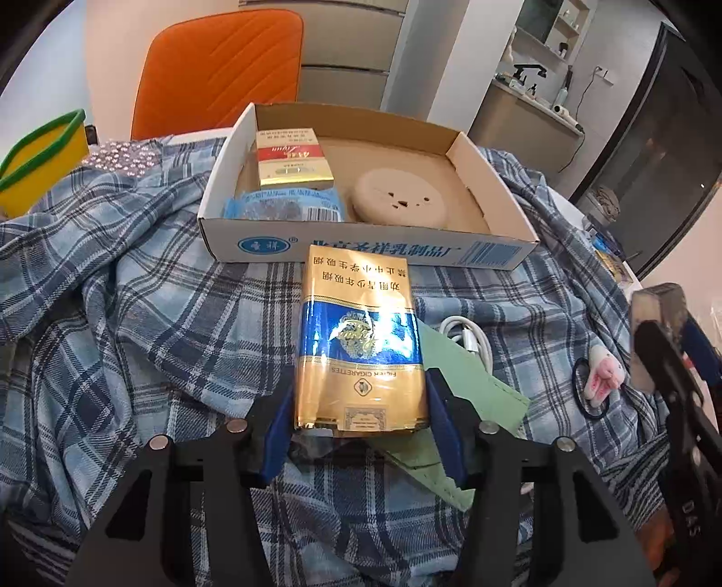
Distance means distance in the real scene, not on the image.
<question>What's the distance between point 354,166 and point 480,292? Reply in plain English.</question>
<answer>My estimate is 161 mm.</answer>
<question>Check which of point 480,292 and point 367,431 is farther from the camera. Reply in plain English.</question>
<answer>Point 480,292 is further.</answer>
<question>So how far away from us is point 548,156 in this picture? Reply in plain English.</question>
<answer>Depth: 1194 mm.</answer>
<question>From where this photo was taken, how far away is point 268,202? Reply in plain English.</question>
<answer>The camera is 151 mm from point 268,202.</answer>
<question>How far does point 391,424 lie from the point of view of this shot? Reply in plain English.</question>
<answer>I'd estimate 97 mm.</answer>
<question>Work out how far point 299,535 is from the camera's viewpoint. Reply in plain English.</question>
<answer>The depth is 85 mm.</answer>
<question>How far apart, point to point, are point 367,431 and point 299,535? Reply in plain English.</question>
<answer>Around 60 mm, point to point.</answer>
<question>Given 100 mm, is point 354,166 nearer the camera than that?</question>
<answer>no</answer>
